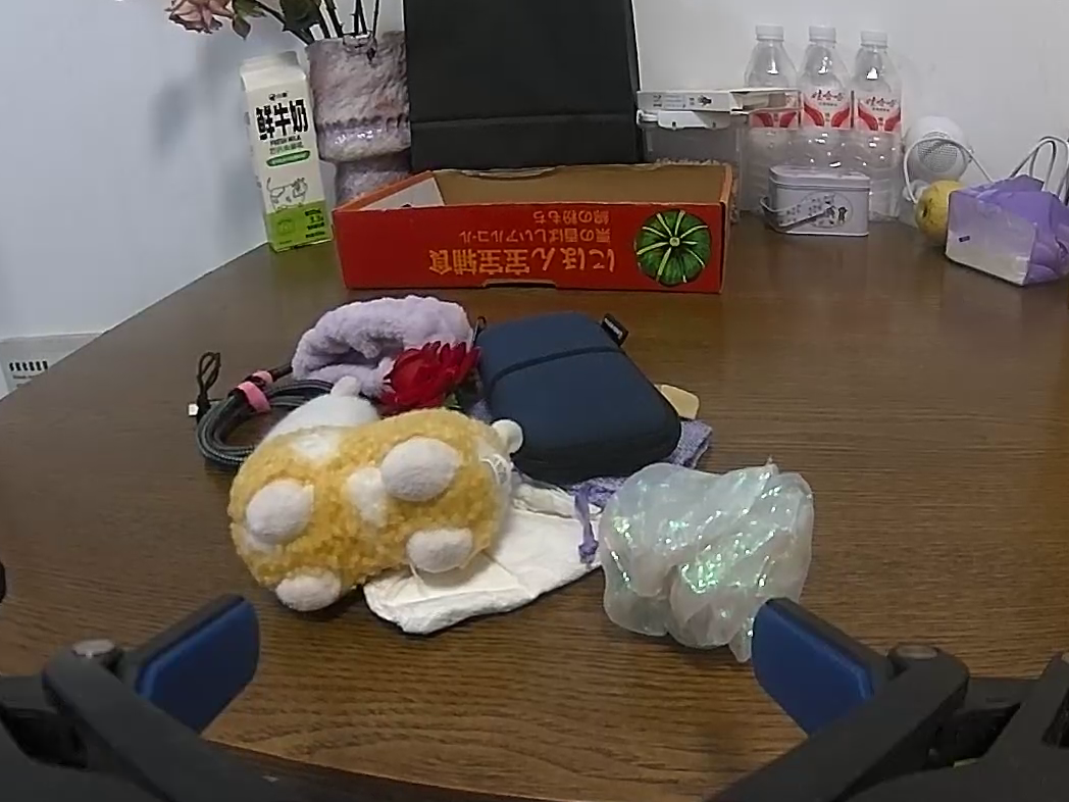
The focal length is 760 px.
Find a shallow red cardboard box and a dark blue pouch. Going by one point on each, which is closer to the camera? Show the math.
Shallow red cardboard box: pixel (599, 229), depth ≈ 55.7 cm
Dark blue pouch: pixel (594, 417), depth ≈ 29.7 cm
Depths: 29.7 < 55.7
Closer: dark blue pouch
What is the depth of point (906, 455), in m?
0.32
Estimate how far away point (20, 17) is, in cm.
94.1
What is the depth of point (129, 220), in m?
1.07
